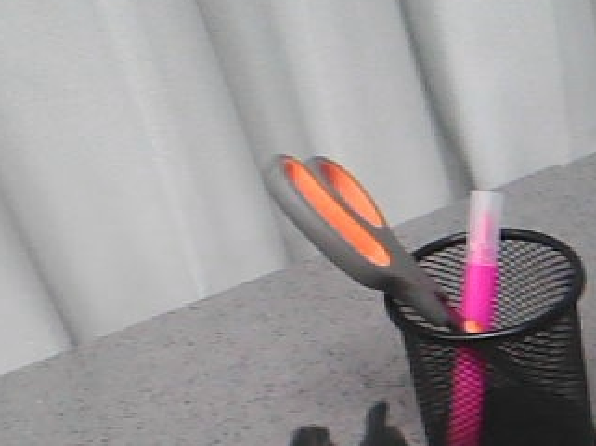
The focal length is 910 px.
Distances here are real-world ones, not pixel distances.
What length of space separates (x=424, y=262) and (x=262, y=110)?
22.6 centimetres

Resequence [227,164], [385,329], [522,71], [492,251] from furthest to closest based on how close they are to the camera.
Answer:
[522,71] > [227,164] > [385,329] > [492,251]

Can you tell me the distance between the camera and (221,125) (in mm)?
591

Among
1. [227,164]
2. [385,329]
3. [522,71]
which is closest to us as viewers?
[385,329]

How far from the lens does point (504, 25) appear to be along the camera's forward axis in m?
0.63

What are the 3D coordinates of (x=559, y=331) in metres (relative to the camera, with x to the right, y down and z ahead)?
(0.110, 0.045, 0.378)

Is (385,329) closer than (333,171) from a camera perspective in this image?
No

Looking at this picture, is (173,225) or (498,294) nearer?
(498,294)

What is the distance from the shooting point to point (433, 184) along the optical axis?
67.1cm

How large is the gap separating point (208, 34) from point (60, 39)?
89 millimetres

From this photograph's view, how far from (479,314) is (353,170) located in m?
0.25

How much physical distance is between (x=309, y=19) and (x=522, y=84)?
173 mm

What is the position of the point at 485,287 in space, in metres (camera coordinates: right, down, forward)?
(0.085, 0.029, 0.409)

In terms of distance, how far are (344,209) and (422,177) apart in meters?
0.28

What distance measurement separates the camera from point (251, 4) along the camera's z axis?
0.59 metres

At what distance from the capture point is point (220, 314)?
610mm

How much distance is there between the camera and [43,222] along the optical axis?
609mm

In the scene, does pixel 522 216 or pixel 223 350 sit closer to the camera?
pixel 223 350

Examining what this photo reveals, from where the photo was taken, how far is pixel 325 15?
0.58 meters

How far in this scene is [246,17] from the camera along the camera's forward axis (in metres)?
0.60

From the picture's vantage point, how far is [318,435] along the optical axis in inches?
4.27

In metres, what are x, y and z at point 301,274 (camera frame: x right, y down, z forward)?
(0.003, 0.035, 0.635)

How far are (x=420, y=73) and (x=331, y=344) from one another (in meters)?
0.22
